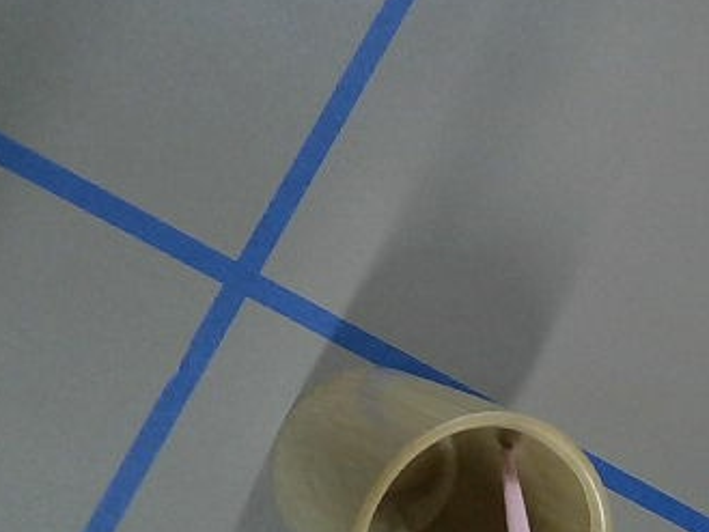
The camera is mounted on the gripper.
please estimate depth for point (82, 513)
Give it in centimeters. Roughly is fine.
approx. 39 cm
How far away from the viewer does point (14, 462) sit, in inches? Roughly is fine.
approx. 15 in
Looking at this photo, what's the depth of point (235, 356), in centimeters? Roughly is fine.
approx. 40 cm
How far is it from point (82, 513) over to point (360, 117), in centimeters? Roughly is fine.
approx. 19 cm
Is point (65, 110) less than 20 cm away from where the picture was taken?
nope
